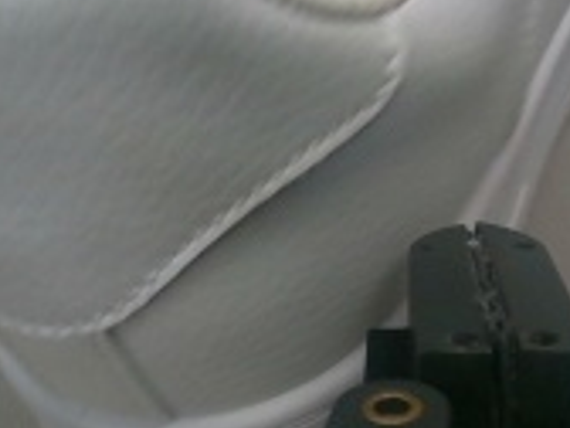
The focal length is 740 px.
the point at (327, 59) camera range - 3.7 inches
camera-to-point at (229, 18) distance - 3.5 inches
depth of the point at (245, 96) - 3.1 inches
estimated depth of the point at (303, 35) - 3.6 inches
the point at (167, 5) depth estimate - 3.4 inches
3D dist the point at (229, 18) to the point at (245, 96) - 0.6 inches
